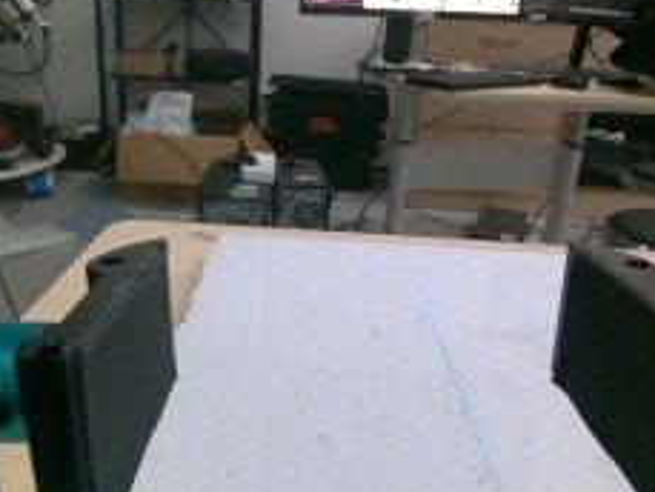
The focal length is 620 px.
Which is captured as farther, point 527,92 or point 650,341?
point 527,92

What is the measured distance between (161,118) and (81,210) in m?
0.518

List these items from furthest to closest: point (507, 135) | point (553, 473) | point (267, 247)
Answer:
point (507, 135)
point (267, 247)
point (553, 473)

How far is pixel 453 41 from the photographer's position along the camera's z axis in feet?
7.521

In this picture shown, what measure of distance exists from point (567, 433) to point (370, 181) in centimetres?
230.9

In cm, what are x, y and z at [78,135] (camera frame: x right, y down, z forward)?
(-119.0, -52.6, 293.1)

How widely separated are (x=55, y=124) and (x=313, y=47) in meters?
1.318

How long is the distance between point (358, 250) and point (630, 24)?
155.7cm

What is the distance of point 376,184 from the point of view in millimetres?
2604

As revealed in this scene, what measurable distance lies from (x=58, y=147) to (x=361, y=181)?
4.648 feet

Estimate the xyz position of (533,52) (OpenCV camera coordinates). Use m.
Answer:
(0.750, -0.705, 2.297)

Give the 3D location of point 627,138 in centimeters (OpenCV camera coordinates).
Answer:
(125.9, -45.0, 264.6)

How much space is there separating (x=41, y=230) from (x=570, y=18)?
191.9 centimetres

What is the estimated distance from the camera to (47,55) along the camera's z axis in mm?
2925

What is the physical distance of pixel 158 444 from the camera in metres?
0.245

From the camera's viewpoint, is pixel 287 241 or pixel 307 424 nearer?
pixel 307 424

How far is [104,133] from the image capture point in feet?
9.759

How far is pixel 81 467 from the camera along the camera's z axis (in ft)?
0.235

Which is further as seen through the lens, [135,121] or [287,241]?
[135,121]

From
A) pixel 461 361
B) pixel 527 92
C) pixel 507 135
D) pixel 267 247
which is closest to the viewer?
pixel 461 361

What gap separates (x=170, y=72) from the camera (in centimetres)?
296.3

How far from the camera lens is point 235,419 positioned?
26.5 cm

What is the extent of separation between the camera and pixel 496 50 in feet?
7.540
